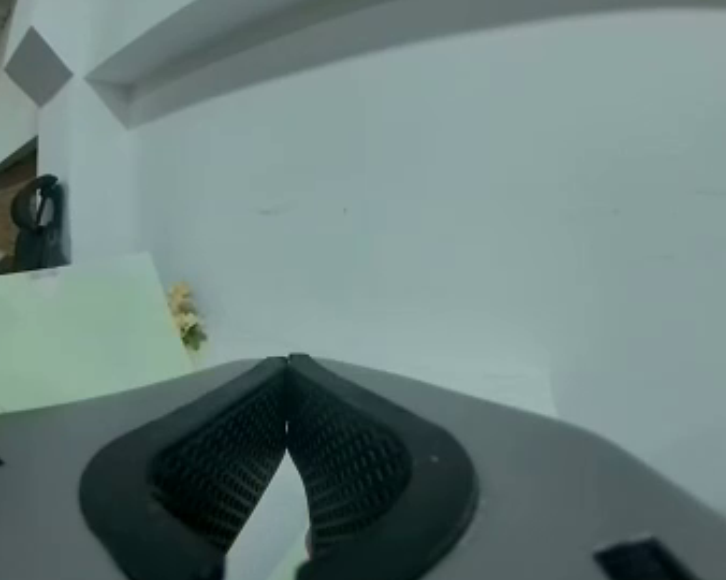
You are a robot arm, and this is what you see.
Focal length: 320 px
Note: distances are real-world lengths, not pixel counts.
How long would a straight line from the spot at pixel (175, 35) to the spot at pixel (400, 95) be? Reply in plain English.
Straight-line distance, the spot at pixel (175, 35) to the spot at pixel (400, 95): 21.3 inches.

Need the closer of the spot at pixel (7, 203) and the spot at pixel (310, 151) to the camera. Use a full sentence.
Depth-wise, of the spot at pixel (7, 203) and the spot at pixel (310, 151), the nearer is the spot at pixel (310, 151).

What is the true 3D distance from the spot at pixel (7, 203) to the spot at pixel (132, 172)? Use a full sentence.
The spot at pixel (7, 203) and the spot at pixel (132, 172) are 83.3 inches apart.

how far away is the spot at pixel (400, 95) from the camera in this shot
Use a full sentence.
As far as I can tell, the spot at pixel (400, 95) is 19.2 inches from the camera.

